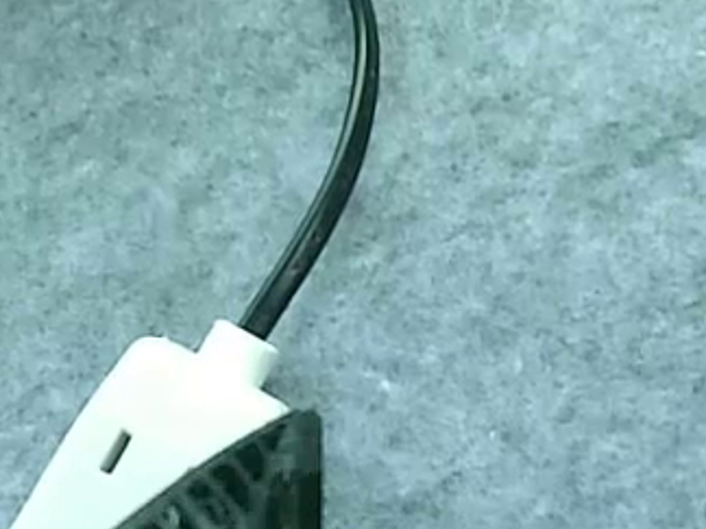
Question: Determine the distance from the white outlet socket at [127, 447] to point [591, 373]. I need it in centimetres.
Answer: About 7.2 centimeters.

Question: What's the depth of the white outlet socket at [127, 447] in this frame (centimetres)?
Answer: About 15.0 centimeters.

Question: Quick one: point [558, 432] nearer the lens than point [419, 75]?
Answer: Yep.

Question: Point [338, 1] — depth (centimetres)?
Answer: About 19.7 centimeters.

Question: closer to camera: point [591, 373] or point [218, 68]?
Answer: Point [591, 373].

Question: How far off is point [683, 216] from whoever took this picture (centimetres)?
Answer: About 15.5 centimeters.

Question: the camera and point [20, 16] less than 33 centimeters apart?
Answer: Yep.

